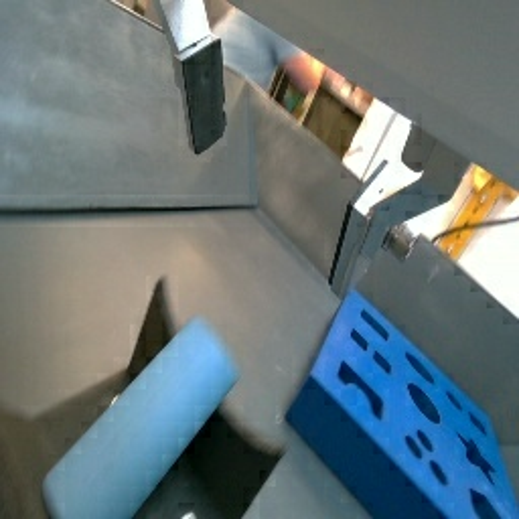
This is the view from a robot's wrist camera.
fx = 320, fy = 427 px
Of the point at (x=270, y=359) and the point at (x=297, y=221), the point at (x=297, y=221) is higher.
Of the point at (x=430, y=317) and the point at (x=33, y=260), the point at (x=33, y=260) is lower.
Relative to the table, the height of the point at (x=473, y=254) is 16.4 centimeters.
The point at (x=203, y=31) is 19.7 centimeters above the table.
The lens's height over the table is 20.6 centimeters.
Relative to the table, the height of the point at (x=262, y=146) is 8.0 centimeters.
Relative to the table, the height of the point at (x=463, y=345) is 7.5 centimeters.
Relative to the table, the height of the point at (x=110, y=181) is 2.3 centimeters.
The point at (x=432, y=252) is 13.6 centimeters above the table.
